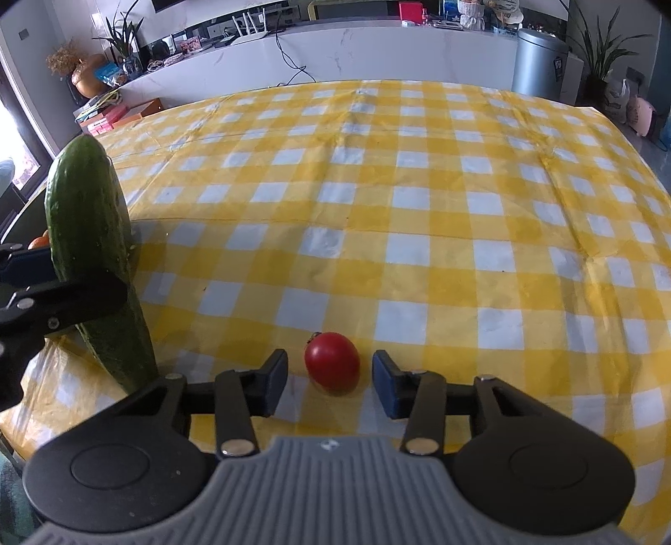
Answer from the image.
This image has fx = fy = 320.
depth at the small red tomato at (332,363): 0.156 m
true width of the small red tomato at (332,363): 0.029 m
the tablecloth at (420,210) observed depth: 0.233 m
